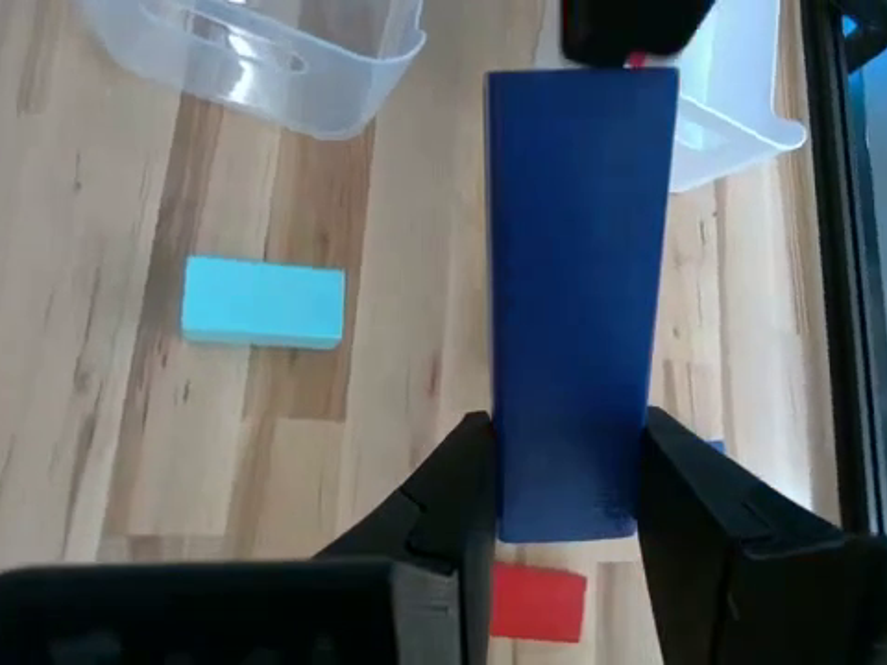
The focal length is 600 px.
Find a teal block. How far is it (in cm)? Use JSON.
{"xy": [257, 303], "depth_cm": 23.7}
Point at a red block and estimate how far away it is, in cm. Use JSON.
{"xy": [536, 592], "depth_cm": 27.8}
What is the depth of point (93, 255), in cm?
24.2
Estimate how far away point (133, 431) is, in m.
0.24
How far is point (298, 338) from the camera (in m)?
0.24
